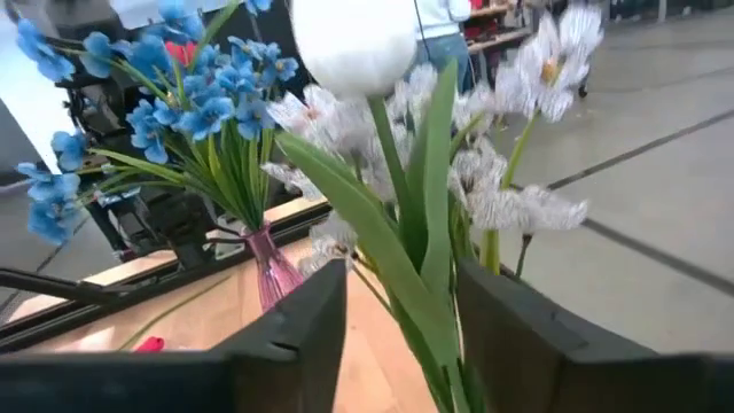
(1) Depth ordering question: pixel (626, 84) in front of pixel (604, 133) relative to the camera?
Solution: No.
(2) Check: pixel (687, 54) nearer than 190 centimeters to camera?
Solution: No.
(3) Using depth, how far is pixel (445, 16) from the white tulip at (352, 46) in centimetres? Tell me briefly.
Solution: ~244 centimeters
